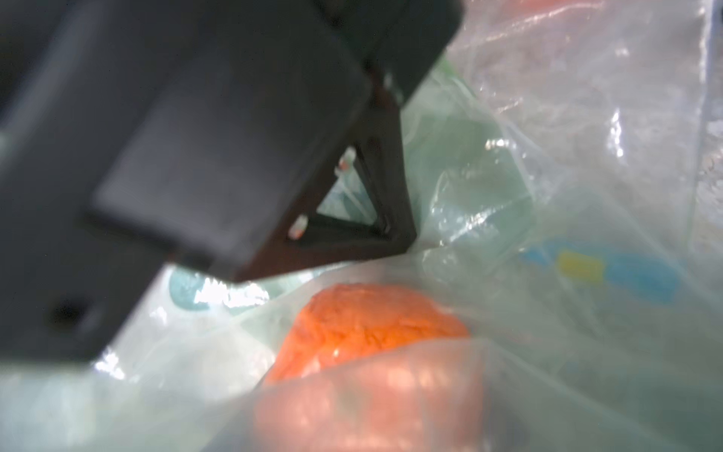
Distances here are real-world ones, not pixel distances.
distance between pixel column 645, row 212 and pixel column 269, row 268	16.2 centimeters.
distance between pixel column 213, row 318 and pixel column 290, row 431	8.1 centimeters.
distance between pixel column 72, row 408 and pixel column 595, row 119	28.8 centimeters.
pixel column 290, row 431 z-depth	6.8 centimeters.
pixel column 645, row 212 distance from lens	11.7 centimeters.
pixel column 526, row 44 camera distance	14.8 centimeters.
